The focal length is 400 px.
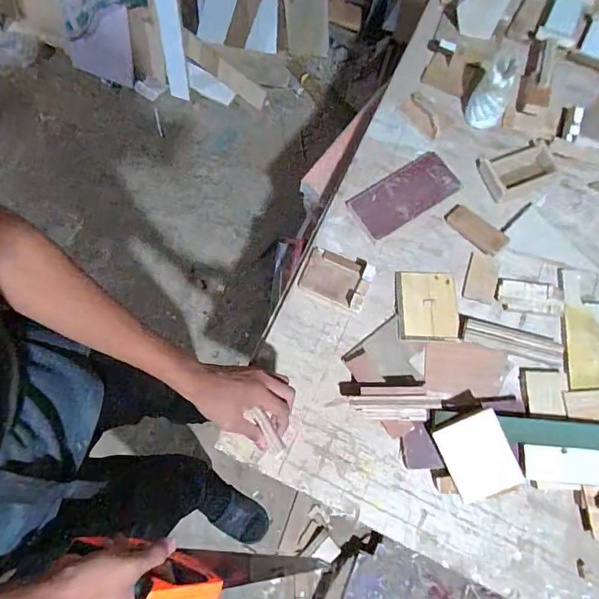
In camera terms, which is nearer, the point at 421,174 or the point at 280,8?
the point at 421,174

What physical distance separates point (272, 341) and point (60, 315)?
347 millimetres

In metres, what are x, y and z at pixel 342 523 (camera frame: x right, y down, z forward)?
(0.132, 0.683, 1.228)

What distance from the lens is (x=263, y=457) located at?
2.105ft

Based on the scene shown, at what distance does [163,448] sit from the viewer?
4.295 feet

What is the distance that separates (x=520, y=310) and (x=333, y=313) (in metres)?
0.314

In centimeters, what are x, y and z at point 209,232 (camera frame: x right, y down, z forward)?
(-34.9, -26.3, 157.3)

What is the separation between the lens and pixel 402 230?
0.719m

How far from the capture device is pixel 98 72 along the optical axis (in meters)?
1.841

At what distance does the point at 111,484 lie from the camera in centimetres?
122.4

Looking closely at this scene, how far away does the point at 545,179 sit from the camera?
73.4cm

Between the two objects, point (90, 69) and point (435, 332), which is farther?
point (90, 69)

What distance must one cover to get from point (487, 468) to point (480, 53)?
2.501 feet

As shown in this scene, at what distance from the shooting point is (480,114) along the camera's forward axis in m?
0.747

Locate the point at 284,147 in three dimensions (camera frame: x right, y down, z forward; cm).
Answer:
(-6.2, -61.9, 164.7)

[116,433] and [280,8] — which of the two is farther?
[280,8]

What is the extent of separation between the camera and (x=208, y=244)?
5.105ft

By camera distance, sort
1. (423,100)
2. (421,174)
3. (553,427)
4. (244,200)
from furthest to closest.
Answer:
(244,200)
(423,100)
(421,174)
(553,427)

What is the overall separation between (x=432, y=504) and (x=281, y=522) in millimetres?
771

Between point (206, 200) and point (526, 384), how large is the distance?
1.334 m

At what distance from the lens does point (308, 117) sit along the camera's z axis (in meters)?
1.666

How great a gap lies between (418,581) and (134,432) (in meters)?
0.949

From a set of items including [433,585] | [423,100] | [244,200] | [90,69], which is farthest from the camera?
[90,69]
